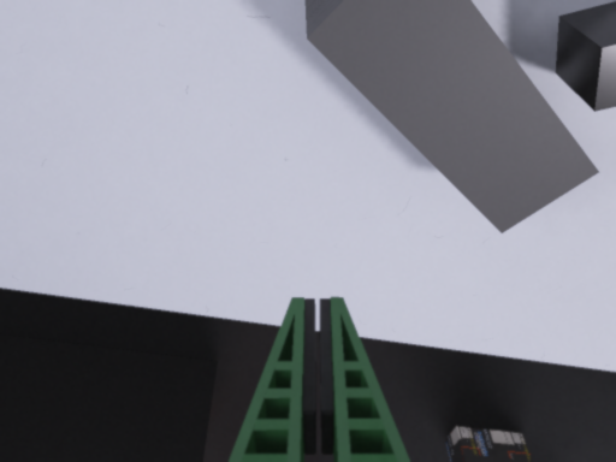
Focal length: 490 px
Question: What depth does the camera see the point at column 240, row 122 at, in cm?
Answer: 28.3 cm

Question: Taking depth into account, what's the distance between the point at column 205, row 154 and the block near column 454, row 99, in cm?
Answer: 14.9 cm

Question: Give me the direct distance from the point at column 240, row 122 to the point at column 45, row 351. In cm, please.
Answer: 144.9 cm

Question: camera to the block near column 454, row 99 distance pls
In cm, please.
Answer: 21.7 cm

